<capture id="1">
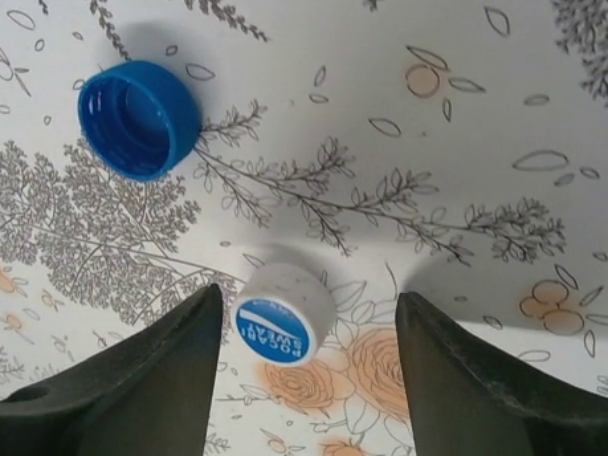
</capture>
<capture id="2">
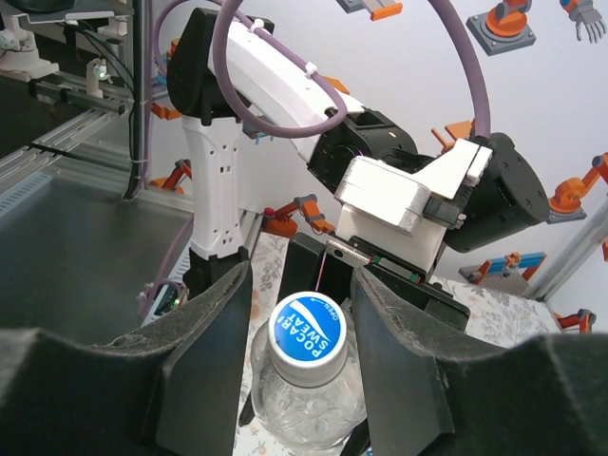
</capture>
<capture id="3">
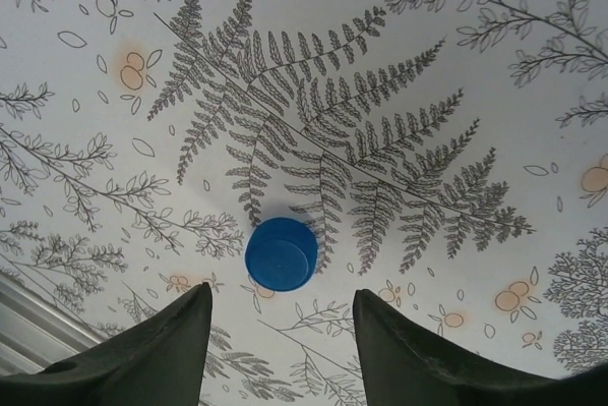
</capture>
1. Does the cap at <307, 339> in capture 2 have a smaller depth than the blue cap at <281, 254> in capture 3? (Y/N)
Y
